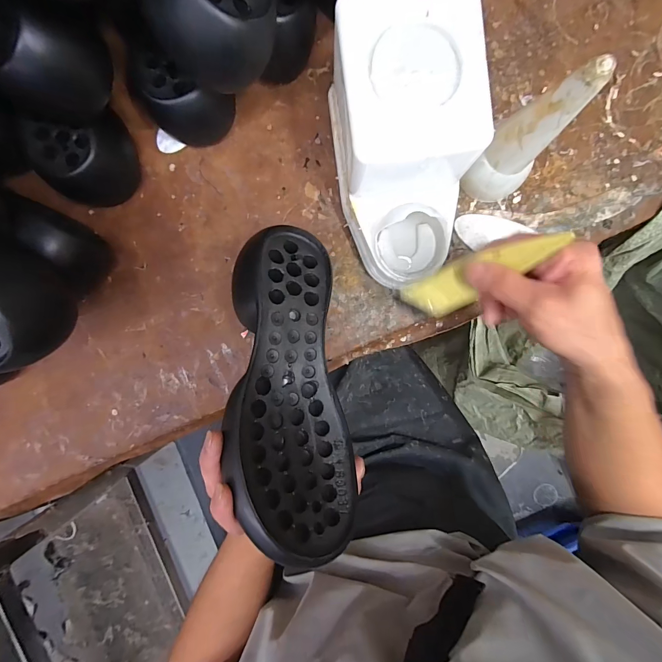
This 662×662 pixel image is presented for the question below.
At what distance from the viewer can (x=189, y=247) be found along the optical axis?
0.364 meters

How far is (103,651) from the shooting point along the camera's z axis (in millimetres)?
662

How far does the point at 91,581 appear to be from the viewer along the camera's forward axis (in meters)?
0.649

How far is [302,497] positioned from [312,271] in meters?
0.175

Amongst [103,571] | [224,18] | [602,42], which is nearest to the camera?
[224,18]

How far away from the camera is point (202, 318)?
1.209ft

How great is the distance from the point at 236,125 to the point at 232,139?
0.59 inches

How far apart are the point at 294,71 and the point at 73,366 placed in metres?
0.373

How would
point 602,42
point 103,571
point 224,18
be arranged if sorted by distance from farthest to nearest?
point 103,571, point 602,42, point 224,18

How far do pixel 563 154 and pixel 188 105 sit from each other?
0.363m

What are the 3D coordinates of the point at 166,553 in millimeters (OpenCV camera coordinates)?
(-303, 412, 650)

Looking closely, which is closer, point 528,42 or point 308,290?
point 308,290

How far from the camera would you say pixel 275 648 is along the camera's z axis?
0.861 ft

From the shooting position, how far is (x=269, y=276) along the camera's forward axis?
0.896 feet

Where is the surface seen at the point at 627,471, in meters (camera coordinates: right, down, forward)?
(0.254, 0.120, 0.293)

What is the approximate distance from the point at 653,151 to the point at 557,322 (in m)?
0.279

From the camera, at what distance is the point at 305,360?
28.0cm

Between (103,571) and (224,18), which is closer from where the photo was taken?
(224,18)

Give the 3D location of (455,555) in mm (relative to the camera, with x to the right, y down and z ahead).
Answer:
(115, 207, 317)

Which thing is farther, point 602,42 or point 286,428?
point 602,42

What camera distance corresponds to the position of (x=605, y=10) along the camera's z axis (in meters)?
0.347

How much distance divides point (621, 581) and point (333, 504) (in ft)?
0.740

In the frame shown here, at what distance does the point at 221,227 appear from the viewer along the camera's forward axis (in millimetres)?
361
